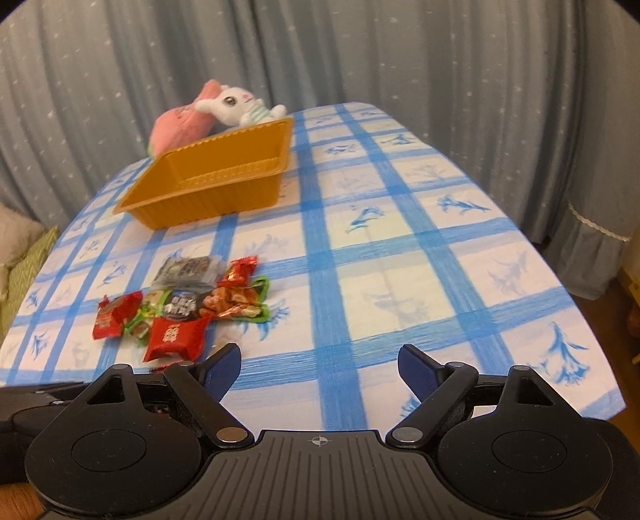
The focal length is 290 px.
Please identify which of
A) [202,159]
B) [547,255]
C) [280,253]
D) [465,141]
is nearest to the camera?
[280,253]

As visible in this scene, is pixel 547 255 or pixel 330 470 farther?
pixel 547 255

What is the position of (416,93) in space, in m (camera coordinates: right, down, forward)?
(0.301, -0.570, 0.768)

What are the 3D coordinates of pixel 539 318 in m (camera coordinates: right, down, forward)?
(0.182, 0.035, 0.197)

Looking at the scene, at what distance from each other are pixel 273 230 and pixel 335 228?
7.5 cm

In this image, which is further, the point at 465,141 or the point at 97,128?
the point at 465,141

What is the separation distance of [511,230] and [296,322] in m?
0.247

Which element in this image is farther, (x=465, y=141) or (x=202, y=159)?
(x=465, y=141)

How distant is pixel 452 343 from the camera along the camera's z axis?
20.4 centimetres

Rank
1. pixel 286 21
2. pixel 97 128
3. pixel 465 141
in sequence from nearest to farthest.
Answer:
pixel 286 21
pixel 97 128
pixel 465 141

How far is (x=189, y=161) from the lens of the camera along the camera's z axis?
1.624 feet

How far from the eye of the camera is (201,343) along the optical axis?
0.742ft

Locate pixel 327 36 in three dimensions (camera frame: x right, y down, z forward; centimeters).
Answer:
(2.3, -69.7, 66.3)

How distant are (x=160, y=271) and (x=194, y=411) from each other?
11.06 inches

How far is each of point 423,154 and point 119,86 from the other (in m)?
0.895

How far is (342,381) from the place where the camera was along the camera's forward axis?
201mm

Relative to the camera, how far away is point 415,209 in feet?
1.090

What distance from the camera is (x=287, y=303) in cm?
26.5

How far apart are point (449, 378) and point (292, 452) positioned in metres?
0.053

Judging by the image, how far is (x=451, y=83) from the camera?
2.602 ft

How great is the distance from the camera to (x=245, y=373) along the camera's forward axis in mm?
219

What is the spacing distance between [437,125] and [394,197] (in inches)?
28.88

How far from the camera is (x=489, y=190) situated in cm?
105.7
